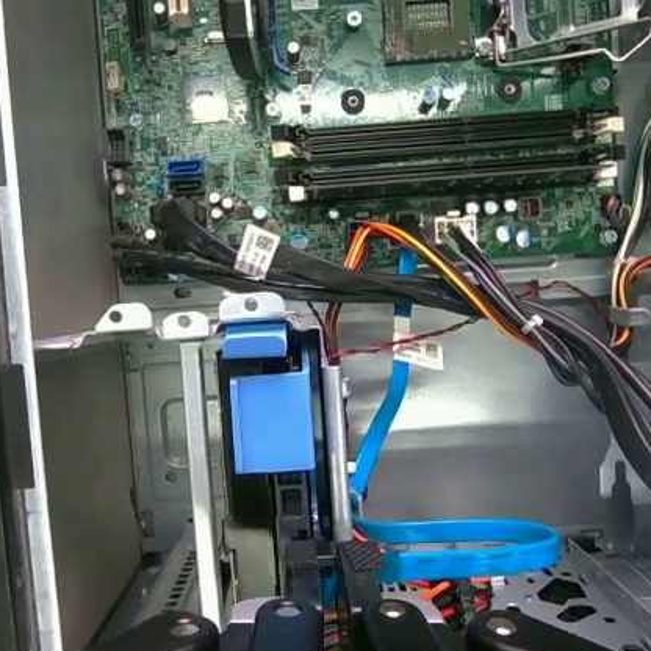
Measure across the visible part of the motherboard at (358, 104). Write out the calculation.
Actual size: about 24.8 cm
Endpoints: (105, 104), (614, 104)
Size in pixels = 614 - 105 = 509 px
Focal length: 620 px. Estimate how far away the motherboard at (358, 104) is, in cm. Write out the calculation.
Depth = focal length * actual size / size in pixels = 620 * 24.8 / 509 = 30.2 cm
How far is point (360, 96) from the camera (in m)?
0.301
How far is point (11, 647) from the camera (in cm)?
15.5
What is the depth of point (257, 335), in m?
0.163
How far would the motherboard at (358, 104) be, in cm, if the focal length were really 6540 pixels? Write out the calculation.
Depth = focal length * actual size / size in pixels = 6540 * 24.8 / 509 = 318.6 cm
